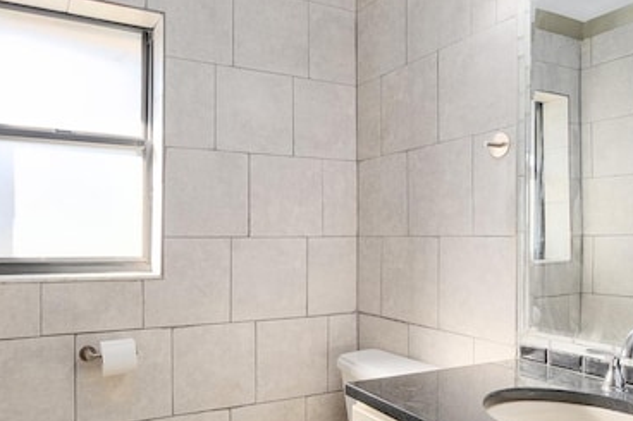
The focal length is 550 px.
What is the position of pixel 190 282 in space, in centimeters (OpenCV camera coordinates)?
(-47, 27, 200)

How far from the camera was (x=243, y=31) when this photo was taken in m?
2.16

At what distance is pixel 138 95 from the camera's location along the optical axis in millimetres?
2152

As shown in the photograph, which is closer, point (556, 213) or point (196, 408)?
point (556, 213)

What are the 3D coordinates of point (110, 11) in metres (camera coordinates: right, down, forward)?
(-0.74, -0.71, 1.99)

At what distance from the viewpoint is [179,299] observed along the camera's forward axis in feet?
6.48

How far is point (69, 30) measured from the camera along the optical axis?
2037 millimetres

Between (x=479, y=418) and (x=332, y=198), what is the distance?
4.35ft

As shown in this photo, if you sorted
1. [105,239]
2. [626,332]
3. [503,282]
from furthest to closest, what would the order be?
[105,239]
[503,282]
[626,332]

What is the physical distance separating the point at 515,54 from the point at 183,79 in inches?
44.6

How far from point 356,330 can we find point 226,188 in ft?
2.74

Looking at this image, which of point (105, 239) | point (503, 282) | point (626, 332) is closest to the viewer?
point (626, 332)

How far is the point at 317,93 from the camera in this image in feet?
7.61

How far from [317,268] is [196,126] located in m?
0.75

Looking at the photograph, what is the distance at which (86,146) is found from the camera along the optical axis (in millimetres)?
2035

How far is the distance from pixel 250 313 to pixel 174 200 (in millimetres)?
522

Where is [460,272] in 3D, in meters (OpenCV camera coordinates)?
(0.48, 0.21, 1.85)

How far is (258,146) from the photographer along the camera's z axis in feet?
7.10

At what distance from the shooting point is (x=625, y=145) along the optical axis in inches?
56.5

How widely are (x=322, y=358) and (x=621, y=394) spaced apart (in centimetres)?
121

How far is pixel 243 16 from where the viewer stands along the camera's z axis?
7.10 ft
